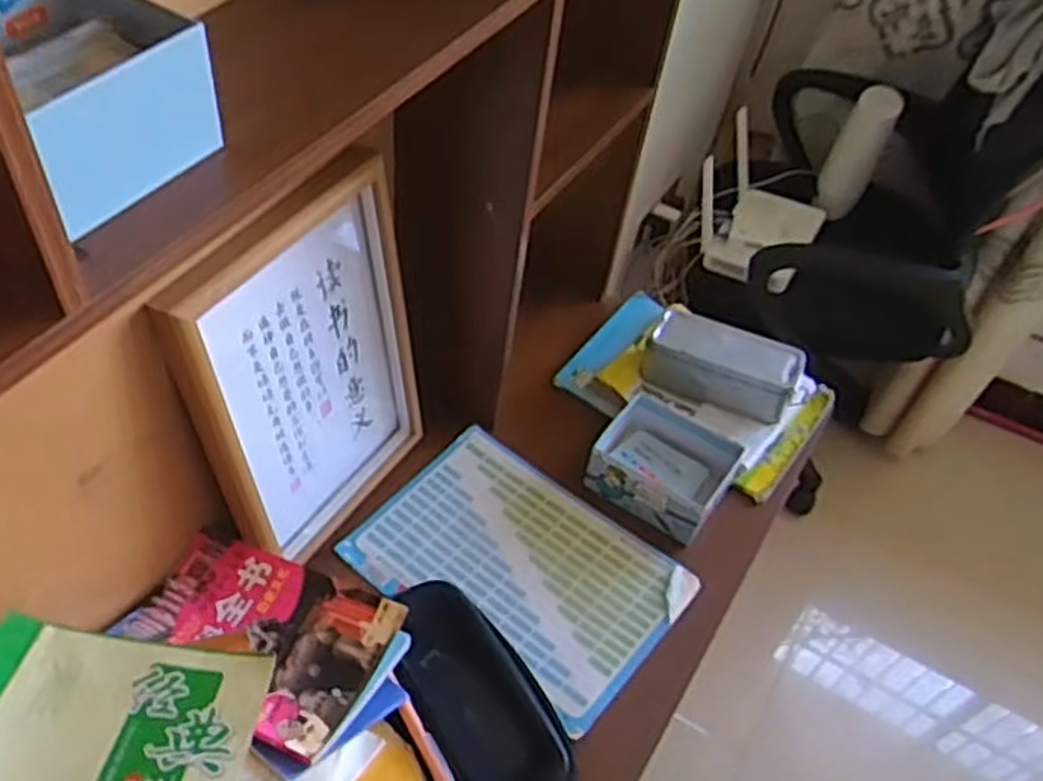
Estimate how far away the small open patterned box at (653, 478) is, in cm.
87.2
